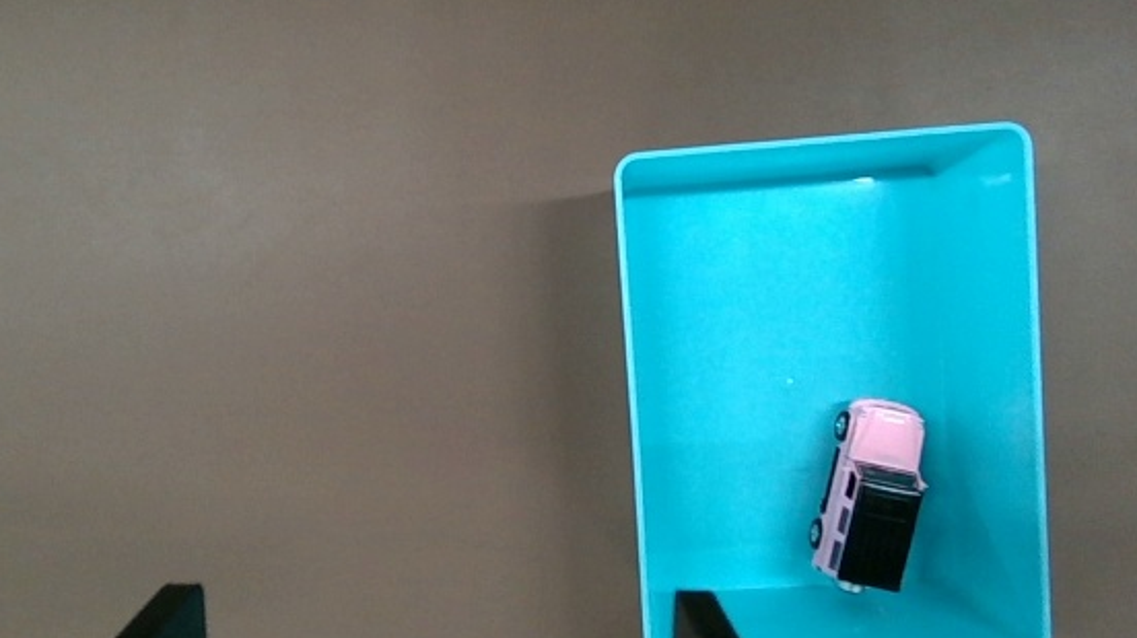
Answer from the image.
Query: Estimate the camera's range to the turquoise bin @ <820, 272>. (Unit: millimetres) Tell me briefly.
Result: In camera coordinates, the turquoise bin @ <820, 272> has a depth of 566 mm.
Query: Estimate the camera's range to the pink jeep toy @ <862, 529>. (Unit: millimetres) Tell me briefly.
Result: In camera coordinates, the pink jeep toy @ <862, 529> has a depth of 527 mm.
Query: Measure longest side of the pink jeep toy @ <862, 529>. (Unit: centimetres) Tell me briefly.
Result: Taking its longest dimension, the pink jeep toy @ <862, 529> measures about 13.0 cm.
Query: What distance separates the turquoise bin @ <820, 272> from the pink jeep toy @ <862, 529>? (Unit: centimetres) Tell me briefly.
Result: Between the turquoise bin @ <820, 272> and the pink jeep toy @ <862, 529>, the distance is 17.8 cm.
